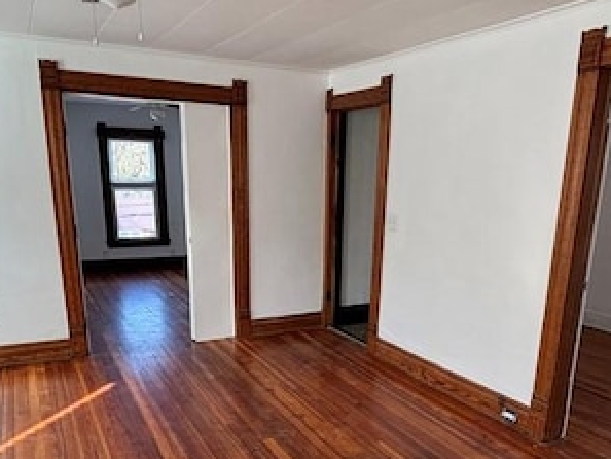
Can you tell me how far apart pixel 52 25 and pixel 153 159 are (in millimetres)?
4930

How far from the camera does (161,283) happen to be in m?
7.59

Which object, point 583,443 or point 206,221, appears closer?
point 583,443

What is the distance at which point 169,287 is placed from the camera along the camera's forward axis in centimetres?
733

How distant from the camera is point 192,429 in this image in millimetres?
3125

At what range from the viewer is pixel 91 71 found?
4304mm

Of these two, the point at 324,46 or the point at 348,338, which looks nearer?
the point at 324,46

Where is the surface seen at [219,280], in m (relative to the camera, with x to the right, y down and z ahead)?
(-0.83, 0.53, 4.96)

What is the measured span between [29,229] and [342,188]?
2835 mm

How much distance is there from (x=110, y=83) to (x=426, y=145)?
2496mm

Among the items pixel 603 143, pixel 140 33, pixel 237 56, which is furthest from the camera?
pixel 237 56

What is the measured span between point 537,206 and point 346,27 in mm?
1681

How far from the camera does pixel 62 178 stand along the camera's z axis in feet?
13.8

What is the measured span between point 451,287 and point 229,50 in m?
2.52

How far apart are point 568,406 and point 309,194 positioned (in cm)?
298

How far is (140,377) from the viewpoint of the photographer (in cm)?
396

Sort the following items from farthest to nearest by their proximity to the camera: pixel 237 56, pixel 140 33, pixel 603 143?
pixel 237 56 → pixel 140 33 → pixel 603 143

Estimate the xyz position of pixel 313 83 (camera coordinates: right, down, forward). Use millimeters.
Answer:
(69, -1289, 5206)

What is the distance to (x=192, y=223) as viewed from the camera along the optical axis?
4797 mm

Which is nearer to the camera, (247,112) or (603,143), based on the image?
(603,143)

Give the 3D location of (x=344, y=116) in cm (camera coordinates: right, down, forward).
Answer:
(37, -101, 528)

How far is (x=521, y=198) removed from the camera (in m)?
3.31

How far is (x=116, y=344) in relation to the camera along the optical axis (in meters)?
4.78
